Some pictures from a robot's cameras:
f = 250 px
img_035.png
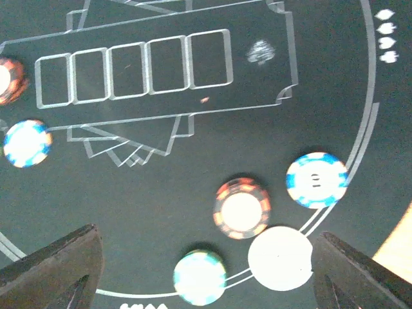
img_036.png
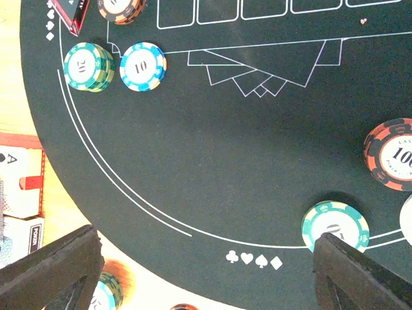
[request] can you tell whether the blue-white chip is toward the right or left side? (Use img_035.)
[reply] right
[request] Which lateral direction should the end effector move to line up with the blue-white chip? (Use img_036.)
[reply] left
